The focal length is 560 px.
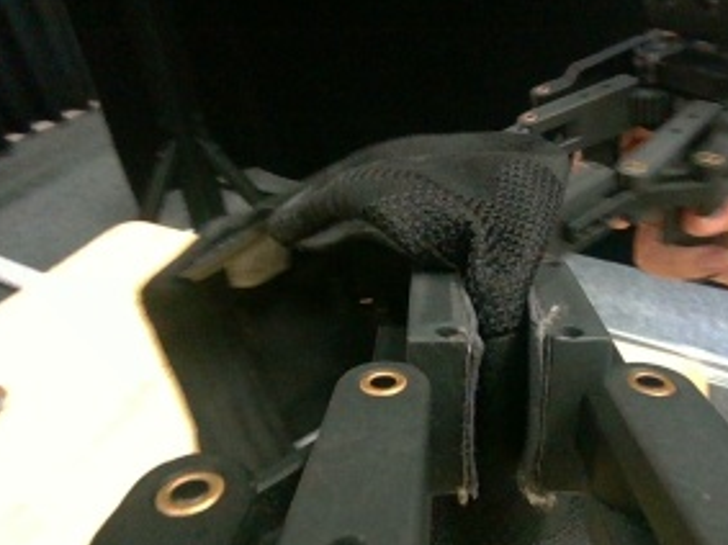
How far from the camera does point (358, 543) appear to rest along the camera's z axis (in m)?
0.05

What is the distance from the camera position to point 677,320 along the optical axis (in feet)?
4.30

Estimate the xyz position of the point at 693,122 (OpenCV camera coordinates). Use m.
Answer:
(0.112, -0.051, 0.178)

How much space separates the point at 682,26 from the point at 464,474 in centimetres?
20.7

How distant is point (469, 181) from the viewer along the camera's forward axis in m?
0.10

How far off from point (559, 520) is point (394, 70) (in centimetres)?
124.1

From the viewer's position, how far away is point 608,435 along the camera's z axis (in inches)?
2.61

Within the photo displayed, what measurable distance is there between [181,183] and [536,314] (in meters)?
1.64

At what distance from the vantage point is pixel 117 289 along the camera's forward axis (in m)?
0.56

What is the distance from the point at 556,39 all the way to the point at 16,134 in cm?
208.8

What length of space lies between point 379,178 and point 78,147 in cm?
247.4

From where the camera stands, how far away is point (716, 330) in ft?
4.18

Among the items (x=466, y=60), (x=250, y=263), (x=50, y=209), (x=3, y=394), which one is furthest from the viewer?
(x=50, y=209)

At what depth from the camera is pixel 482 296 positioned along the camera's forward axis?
88 millimetres

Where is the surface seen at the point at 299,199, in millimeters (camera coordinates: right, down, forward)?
(-14, -16, 127)

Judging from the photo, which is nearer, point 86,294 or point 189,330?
point 189,330

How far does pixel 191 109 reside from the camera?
4.979 ft

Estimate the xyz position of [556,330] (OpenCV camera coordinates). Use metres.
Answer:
(0.028, 0.008, 0.077)

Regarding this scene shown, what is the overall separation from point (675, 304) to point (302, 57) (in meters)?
1.12

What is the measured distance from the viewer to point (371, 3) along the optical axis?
1.17 m

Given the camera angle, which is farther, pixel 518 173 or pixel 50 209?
pixel 50 209

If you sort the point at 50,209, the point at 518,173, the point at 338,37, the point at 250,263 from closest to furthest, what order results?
the point at 518,173, the point at 250,263, the point at 338,37, the point at 50,209

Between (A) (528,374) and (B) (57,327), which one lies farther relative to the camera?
(B) (57,327)
